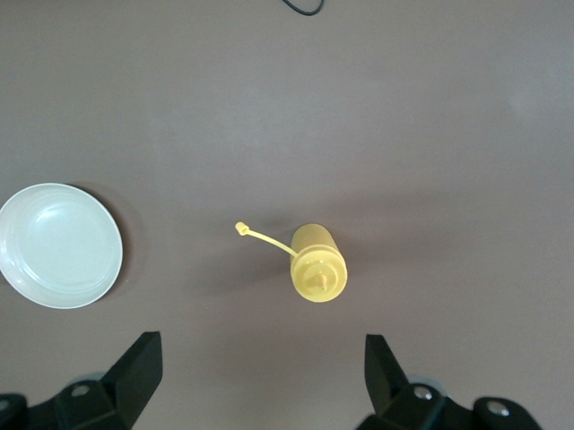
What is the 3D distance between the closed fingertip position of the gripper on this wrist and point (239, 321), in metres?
0.429

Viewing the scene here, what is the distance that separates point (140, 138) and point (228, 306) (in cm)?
29.9

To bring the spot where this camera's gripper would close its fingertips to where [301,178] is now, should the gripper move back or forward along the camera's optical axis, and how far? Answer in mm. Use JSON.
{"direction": "forward", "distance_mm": 371}

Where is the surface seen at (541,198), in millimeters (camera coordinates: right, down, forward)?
(394, -28, 537)

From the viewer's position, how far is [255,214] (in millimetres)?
544

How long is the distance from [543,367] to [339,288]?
0.453 metres

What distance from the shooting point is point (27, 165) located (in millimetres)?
534

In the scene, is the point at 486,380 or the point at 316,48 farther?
the point at 486,380

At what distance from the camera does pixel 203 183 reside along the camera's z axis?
53.6 centimetres

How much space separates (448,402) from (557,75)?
1.959ft

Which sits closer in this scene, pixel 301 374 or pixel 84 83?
pixel 84 83

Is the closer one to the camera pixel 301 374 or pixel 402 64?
pixel 402 64

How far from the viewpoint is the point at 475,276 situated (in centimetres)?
55.7

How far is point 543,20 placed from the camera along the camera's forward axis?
19.60 inches

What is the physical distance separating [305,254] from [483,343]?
395 millimetres

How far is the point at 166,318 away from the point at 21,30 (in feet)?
1.592

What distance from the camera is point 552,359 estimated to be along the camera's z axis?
578 mm

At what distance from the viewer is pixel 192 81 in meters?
0.514

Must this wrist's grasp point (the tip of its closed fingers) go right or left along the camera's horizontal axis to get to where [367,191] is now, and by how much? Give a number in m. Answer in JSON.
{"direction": "right", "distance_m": 0.131}

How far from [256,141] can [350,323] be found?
1.080 ft

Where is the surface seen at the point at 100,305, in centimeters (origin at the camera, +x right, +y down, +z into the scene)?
(-31.1, 14.8, 56.8)

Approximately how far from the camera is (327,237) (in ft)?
1.505

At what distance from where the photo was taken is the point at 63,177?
1.760ft

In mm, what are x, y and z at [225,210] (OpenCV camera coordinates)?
(-99, -9, 543)

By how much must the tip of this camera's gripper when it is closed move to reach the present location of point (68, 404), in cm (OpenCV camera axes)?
(-5.2, -0.6, -6.6)
